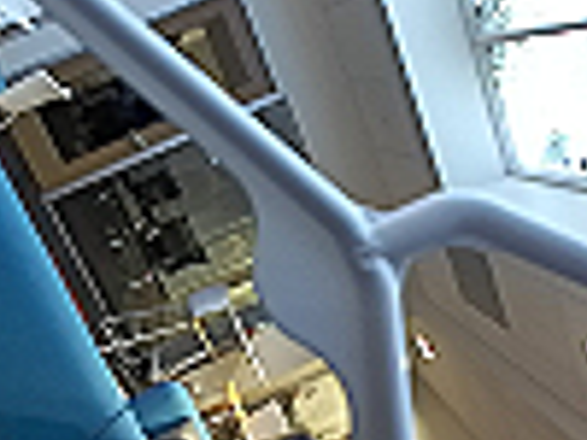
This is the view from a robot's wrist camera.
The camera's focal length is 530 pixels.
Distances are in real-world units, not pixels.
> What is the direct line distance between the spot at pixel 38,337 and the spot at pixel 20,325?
Best guess: 0.050m.
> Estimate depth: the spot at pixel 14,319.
Roughly 1.163m.
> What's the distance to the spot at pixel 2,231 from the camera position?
Depth: 1.142m.
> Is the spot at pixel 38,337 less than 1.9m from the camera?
Yes.
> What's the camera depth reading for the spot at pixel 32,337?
Looks like 1.183m.
